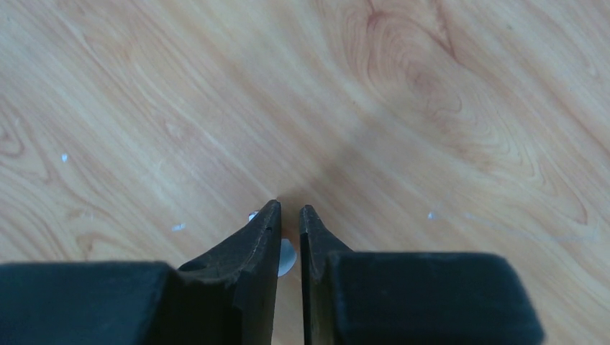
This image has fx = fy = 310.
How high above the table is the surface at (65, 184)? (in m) 0.000
